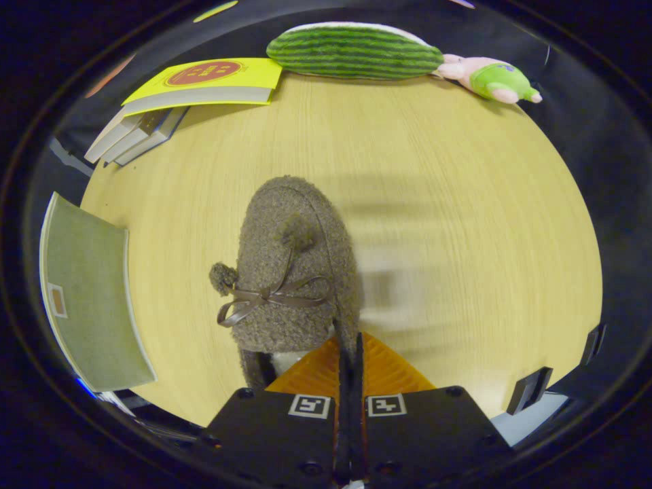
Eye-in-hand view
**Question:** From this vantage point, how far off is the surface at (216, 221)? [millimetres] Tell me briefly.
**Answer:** 231 mm from the camera.

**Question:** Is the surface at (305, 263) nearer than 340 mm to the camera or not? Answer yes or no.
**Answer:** yes

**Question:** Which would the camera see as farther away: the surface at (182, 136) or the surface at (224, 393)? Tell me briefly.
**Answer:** That would be the surface at (182, 136).

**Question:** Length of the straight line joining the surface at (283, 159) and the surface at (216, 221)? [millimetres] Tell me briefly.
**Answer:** It comes to 113 mm.

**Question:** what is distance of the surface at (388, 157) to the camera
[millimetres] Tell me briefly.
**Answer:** Somewhere near 235 mm.

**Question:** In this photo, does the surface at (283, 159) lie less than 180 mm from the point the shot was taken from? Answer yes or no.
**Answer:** no

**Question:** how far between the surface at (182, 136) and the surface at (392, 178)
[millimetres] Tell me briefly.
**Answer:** 366 mm or so.

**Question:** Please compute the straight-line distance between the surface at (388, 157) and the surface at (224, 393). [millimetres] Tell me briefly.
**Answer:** The distance is about 367 mm.

